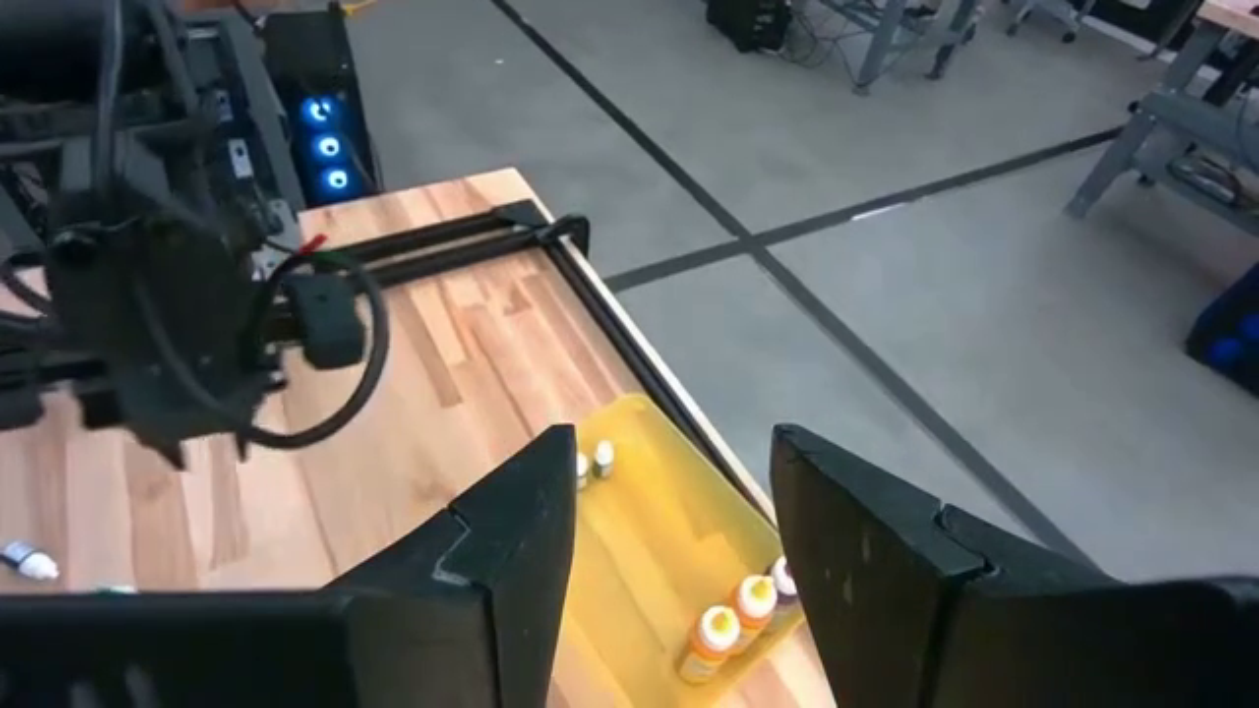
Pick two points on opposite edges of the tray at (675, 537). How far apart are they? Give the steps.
True span ≈ 20.4 cm
Edges: (569, 642), (731, 484)
Span in the image = sqrt((731 - 569)^2 + (642 - 484)^2) = 226 px
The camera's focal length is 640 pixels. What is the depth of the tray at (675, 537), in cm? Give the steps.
Depth = focal length * true span / span in the image = 640 * 20.4 / 226 = 57.8 cm
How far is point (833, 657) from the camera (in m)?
0.090
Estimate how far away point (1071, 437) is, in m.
1.890
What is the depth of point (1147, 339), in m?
2.231
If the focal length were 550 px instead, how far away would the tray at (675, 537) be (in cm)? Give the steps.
Depth = focal length * true span / span in the image = 550 * 20.4 / 226 = 49.6 cm
